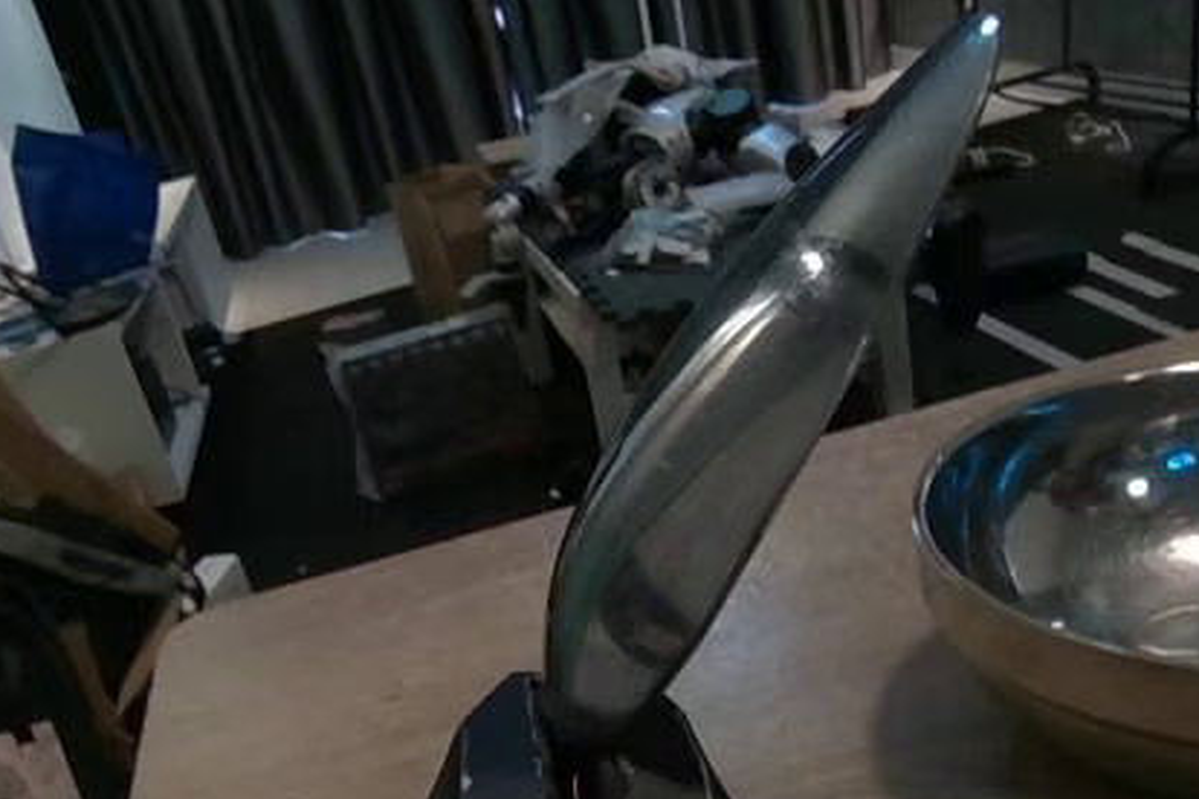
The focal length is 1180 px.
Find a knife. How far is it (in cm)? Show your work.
Position in the image: (754, 383)
Edge pixels: (684, 322), (834, 410)
Apparent span = √((834 − 684)² + (410 − 322)²) = 174 px
Physical span ≈ 1.2 cm
Depth = focal length × physical span ÷ apparent span = 1180 × 1.2 ÷ 174 = 8.1 cm
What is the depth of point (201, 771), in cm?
43.1
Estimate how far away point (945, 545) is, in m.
0.334
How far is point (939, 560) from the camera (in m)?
0.315
